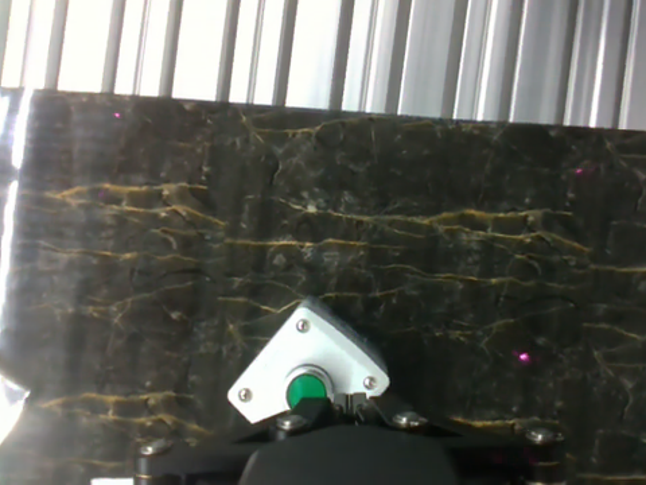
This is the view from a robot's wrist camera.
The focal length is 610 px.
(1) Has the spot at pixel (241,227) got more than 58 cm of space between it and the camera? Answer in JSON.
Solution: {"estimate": false}
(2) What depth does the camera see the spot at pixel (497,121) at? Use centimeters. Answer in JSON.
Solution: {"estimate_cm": 42.2}
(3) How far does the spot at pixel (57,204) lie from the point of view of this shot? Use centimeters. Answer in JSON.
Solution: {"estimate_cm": 43.8}
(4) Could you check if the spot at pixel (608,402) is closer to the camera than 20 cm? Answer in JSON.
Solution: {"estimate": false}
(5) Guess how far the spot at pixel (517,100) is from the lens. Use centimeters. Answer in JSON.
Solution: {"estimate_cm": 42.1}
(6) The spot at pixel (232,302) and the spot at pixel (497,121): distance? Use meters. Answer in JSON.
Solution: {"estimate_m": 0.226}
